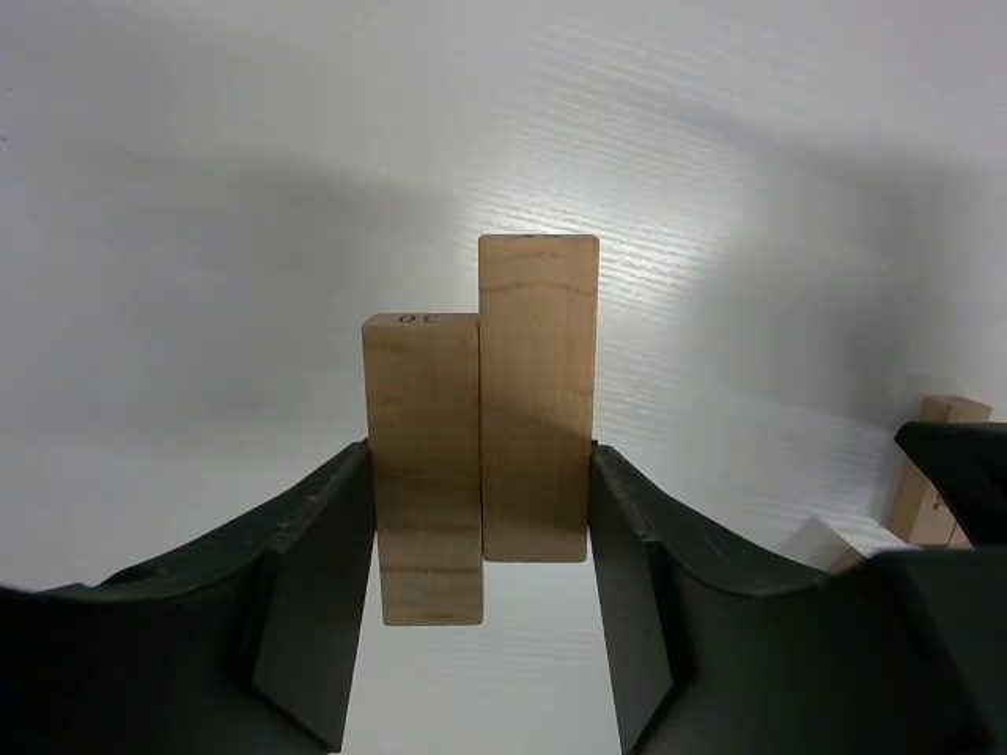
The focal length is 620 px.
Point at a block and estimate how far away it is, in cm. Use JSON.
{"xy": [537, 279], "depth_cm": 12.7}
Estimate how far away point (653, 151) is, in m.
0.24
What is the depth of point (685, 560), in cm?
7.5
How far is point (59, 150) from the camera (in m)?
0.21
